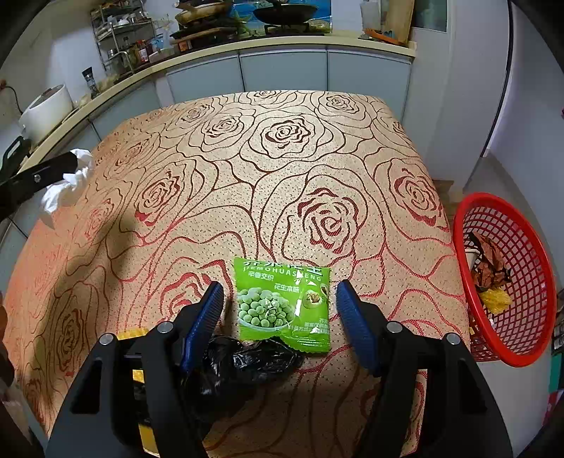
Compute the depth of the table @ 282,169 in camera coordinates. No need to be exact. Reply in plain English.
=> From where the picture was taken, the table @ 282,169 is about 205 millimeters away.
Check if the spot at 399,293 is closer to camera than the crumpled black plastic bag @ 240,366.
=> No.
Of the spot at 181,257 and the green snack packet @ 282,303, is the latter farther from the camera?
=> No.
